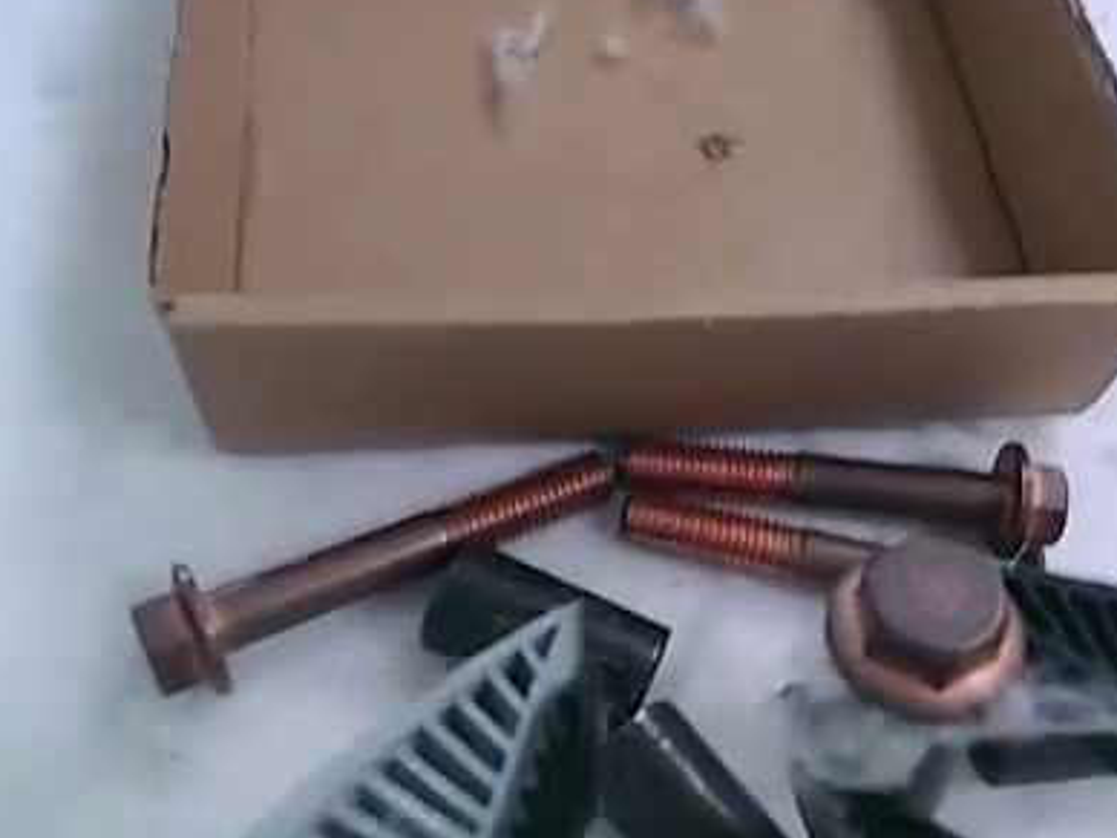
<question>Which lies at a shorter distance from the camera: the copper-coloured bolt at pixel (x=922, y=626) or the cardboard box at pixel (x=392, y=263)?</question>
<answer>the copper-coloured bolt</answer>
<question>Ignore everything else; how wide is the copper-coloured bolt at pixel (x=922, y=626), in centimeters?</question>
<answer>2.0 cm</answer>
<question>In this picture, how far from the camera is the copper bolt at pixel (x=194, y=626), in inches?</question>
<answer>7.4 in</answer>
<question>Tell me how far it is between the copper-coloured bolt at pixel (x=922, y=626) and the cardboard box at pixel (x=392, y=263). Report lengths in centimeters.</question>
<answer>13.7 cm</answer>
